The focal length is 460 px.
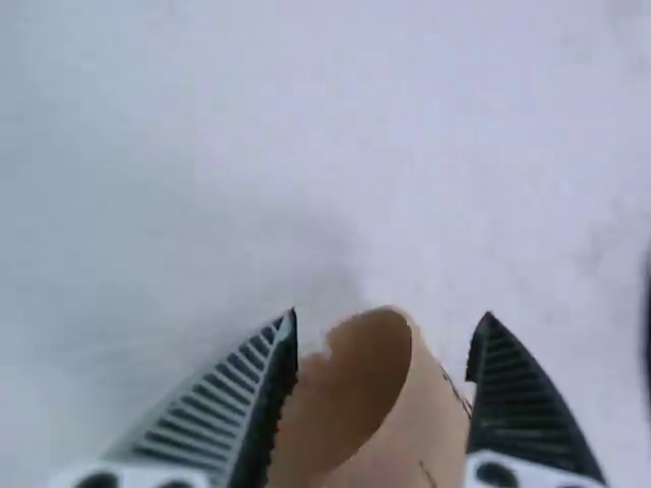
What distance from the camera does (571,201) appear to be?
0.158 m

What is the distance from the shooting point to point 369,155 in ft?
0.519

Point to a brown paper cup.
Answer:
[351, 395]

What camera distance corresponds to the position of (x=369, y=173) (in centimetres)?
16.0

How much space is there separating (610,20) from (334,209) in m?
0.104

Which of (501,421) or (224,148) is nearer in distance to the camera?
(501,421)

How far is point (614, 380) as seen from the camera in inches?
6.97

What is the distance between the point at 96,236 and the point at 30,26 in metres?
0.075

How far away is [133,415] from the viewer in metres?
0.200

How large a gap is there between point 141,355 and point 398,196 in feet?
0.402

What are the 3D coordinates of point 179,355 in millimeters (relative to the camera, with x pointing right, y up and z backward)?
(-60, -45, -189)

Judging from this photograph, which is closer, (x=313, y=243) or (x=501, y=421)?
(x=501, y=421)

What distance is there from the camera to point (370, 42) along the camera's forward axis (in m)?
0.148

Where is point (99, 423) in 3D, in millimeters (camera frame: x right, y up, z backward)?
(-100, -78, -203)

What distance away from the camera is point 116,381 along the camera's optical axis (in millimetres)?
195

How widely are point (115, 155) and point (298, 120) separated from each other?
0.068m

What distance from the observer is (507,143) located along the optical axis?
6.05 inches
